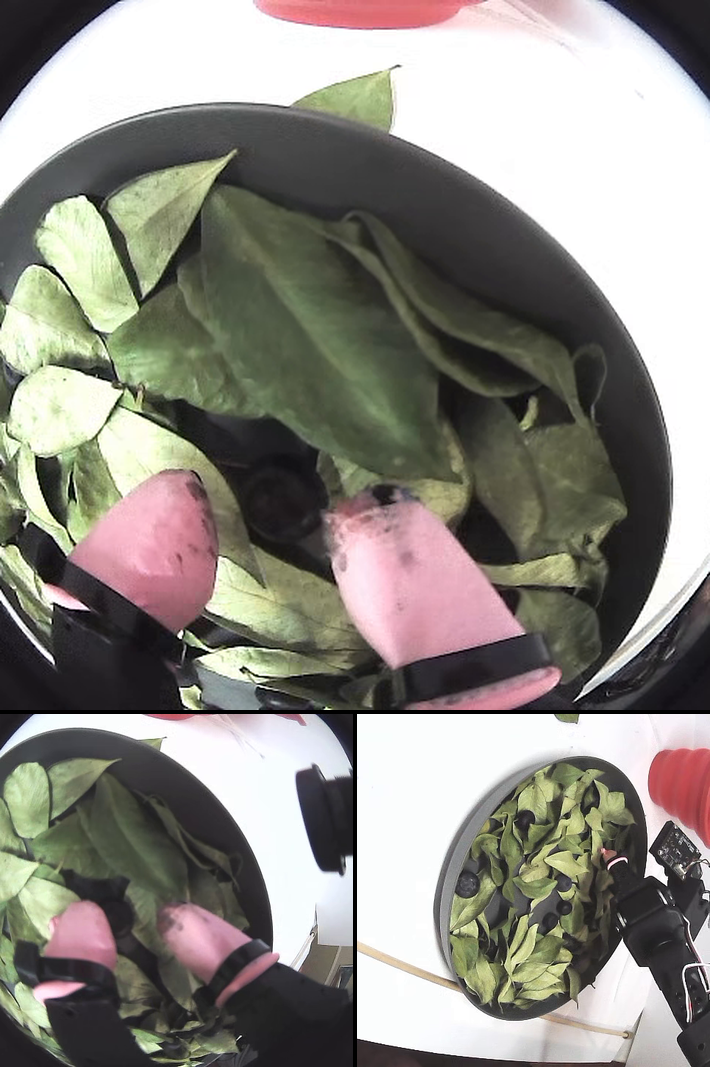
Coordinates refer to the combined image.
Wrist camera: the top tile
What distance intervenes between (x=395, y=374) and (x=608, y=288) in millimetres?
34

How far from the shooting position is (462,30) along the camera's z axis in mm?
114

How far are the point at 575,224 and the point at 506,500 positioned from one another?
1.68 inches

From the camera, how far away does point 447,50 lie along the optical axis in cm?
11.5

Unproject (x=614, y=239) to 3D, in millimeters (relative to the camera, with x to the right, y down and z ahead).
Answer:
(38, -17, 115)

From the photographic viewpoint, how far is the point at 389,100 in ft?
0.385

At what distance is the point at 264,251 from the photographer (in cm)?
11.9

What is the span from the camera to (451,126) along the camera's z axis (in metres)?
0.116

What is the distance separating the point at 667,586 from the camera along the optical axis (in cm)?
12.9

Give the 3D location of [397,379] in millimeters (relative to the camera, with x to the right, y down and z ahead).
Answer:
(6, 3, 115)

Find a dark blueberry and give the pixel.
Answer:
(283, 496)

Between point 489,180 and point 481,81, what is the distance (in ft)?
0.051

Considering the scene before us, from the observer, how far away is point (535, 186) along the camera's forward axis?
11.5 cm

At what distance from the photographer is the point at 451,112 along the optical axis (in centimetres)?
11.6
